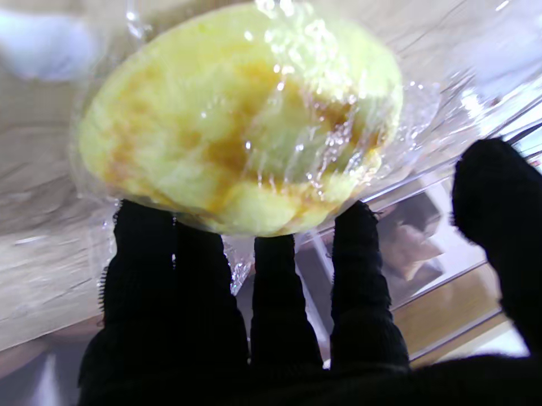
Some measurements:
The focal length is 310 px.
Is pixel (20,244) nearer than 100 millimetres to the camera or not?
no
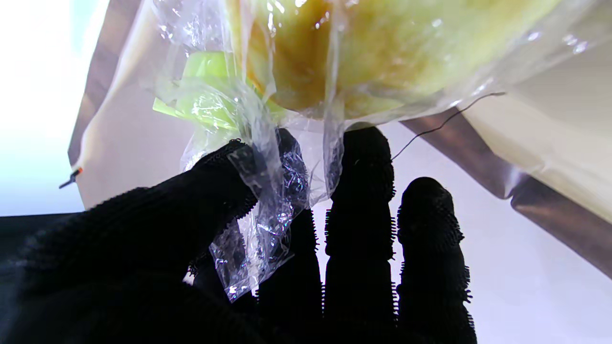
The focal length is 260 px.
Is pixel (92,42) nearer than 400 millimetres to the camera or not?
no
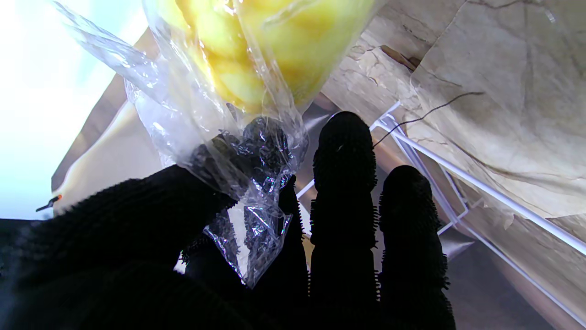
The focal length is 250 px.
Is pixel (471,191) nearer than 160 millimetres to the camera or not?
no
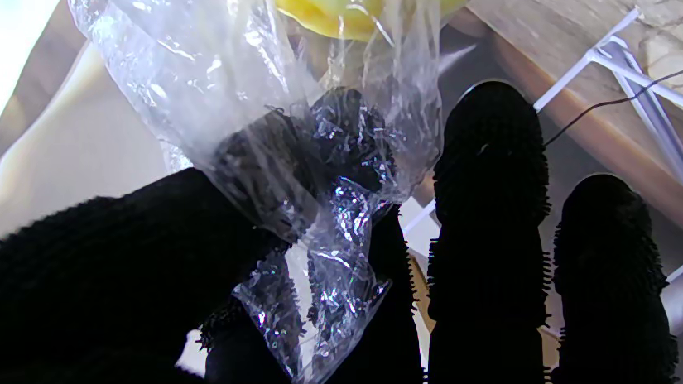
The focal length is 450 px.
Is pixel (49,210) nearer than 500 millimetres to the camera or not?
no
